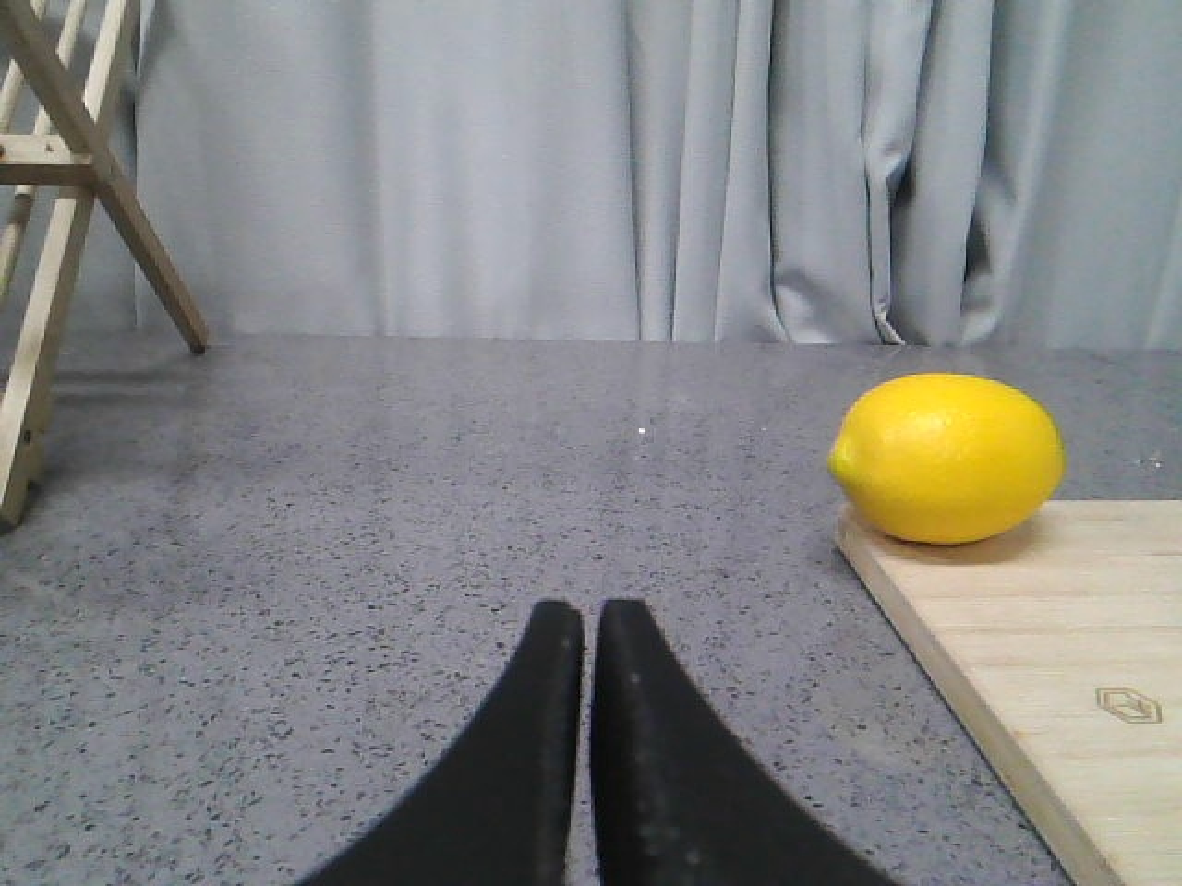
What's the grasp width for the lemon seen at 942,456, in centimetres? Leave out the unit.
8.5
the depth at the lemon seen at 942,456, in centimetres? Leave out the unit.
32.0
